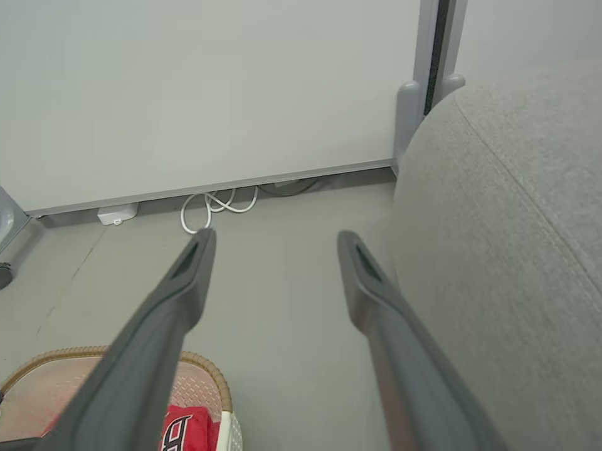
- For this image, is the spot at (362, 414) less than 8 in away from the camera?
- No.
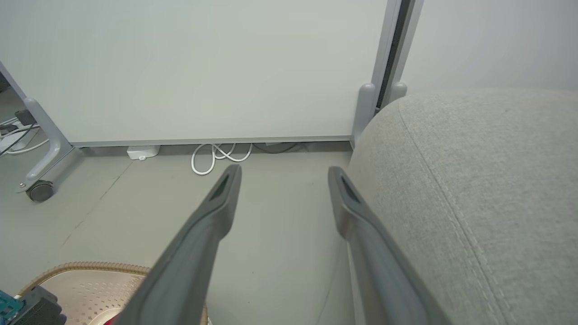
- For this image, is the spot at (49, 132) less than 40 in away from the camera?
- Yes.
